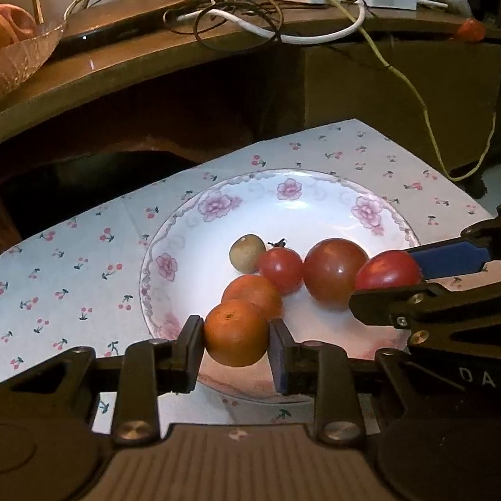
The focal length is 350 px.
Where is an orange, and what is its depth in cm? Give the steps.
Pixel: (235, 330)
Opposite edges: (236, 299), (236, 367)
Size in pixels = 367 - 299 = 68 px
Real size ~ 2.9 cm
Distance = focal length * real size / size in pixels = 350 * 2.9 / 68 = 14.9 cm
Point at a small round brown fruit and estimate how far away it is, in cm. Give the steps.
Pixel: (246, 251)
Opposite edges: (238, 270), (254, 235)
Size in pixels = sqrt((254 - 238)**2 + (270 - 235)**2) = 38 px
Real size ~ 2.6 cm
Distance = focal length * real size / size in pixels = 350 * 2.6 / 38 = 23.9 cm
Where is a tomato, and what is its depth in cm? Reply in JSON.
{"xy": [393, 268], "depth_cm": 15.6}
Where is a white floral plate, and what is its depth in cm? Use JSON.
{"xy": [188, 270], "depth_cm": 24.6}
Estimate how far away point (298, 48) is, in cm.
32.4
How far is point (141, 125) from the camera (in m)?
0.349
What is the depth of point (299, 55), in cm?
33.0
